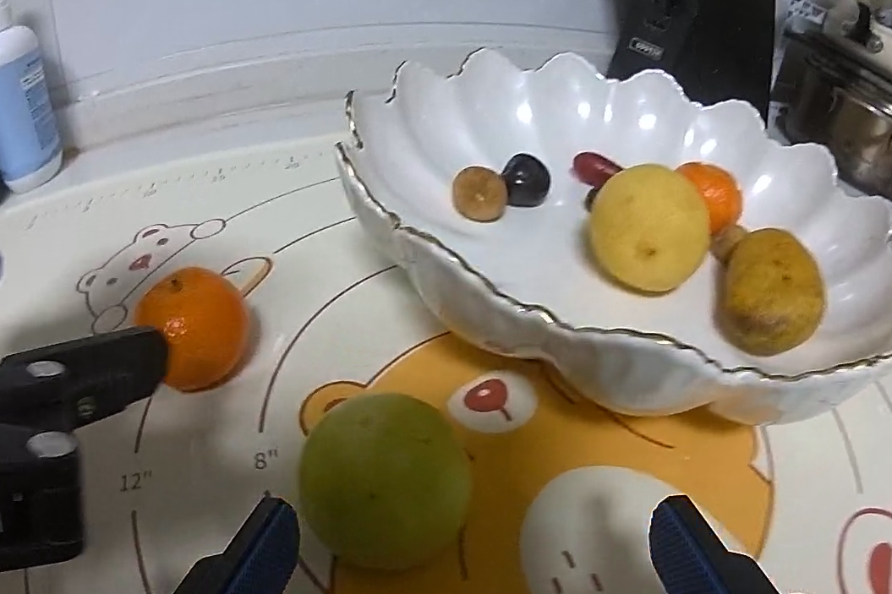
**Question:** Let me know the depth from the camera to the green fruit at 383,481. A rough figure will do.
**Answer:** It's roughly 0.12 m from the lens.

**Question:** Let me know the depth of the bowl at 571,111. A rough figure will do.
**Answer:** It's roughly 0.31 m from the lens.

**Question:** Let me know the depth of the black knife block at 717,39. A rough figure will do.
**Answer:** It's roughly 0.35 m from the lens.

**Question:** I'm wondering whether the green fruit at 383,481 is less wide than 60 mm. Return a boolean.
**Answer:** true

